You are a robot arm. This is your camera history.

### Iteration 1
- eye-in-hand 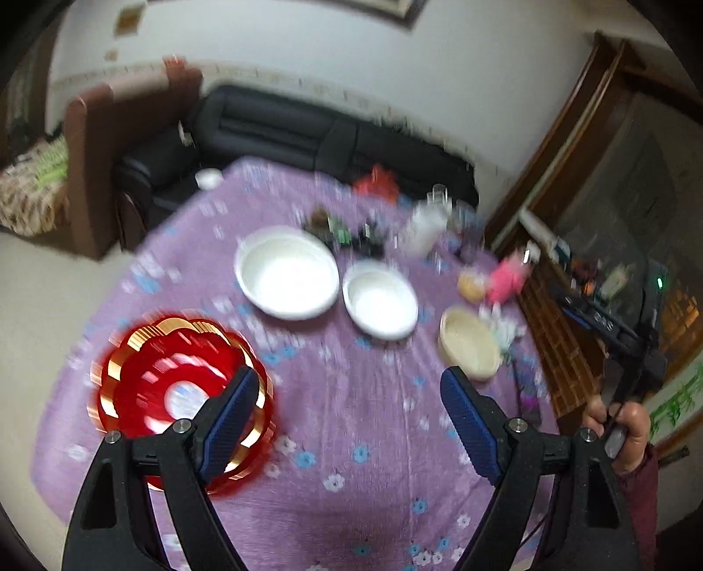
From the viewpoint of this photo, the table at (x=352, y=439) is 0.304 m away.
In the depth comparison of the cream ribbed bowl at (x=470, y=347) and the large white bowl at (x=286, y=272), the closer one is the large white bowl.

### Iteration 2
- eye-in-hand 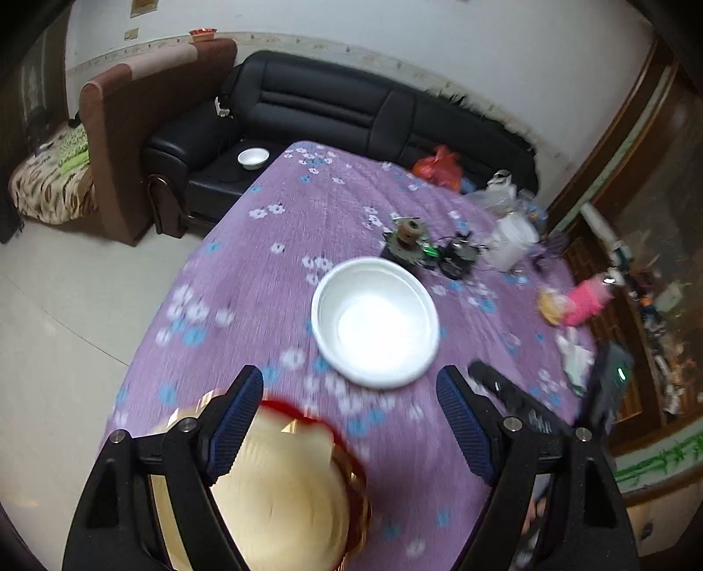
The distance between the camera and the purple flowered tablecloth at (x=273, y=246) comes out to 0.371 m.
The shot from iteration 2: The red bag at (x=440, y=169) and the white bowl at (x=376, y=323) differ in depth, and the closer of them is the white bowl.
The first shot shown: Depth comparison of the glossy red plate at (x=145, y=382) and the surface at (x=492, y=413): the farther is the glossy red plate at (x=145, y=382).
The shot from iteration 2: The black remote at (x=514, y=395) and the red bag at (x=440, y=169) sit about 1.063 m from each other.
